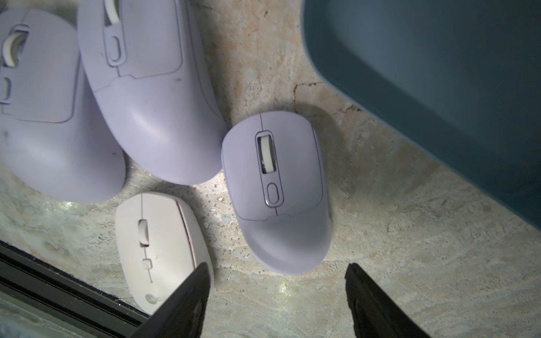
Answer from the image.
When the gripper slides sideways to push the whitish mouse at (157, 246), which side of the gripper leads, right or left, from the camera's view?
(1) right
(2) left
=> (2) left
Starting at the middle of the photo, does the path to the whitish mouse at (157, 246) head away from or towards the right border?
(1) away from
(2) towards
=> (1) away from
